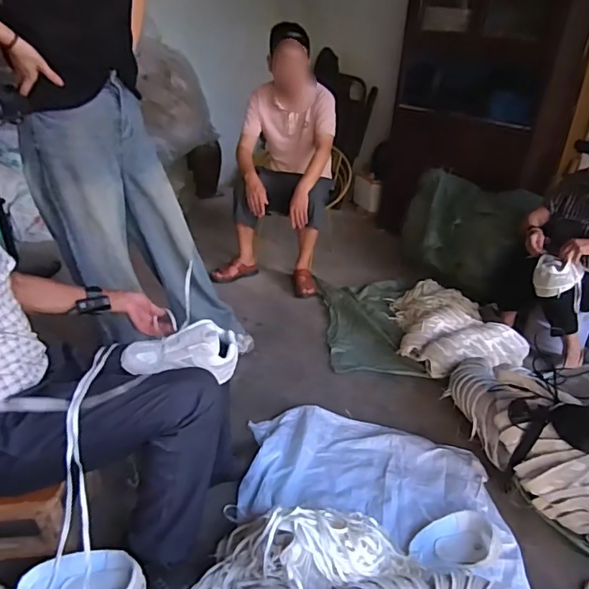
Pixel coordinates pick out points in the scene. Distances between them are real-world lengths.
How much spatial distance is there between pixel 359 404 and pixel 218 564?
2.871 ft

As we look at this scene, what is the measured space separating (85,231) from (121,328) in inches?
16.01

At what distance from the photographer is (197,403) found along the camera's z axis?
3.069ft

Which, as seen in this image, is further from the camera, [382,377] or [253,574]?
[382,377]

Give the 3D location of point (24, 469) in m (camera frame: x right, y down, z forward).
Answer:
(-0.504, 0.342, 0.952)

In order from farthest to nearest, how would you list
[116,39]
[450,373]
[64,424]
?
[450,373] → [116,39] → [64,424]

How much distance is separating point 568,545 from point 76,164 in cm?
178.4

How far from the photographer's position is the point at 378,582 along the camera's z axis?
0.902 metres

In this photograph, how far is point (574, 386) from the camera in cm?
137.6

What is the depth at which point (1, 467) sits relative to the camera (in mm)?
946

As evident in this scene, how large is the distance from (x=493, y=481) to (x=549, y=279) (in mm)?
843

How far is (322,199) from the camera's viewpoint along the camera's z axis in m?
2.694

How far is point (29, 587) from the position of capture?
1.005 m

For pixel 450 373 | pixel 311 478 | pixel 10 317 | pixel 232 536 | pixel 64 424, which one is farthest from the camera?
pixel 450 373

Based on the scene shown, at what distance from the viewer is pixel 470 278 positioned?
2434 millimetres

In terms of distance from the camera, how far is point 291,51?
108.06 inches

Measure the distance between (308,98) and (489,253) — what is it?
49.09 inches

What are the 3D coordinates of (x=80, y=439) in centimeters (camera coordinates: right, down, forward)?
(-39.7, 28.4, 94.4)

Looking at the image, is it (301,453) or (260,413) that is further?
(260,413)

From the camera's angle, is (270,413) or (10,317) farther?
(270,413)

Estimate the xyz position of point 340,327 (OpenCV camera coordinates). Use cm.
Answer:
(24.0, 17.9, 234.8)

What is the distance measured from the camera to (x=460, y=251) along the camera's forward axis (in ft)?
8.077

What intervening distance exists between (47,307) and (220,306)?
0.852m
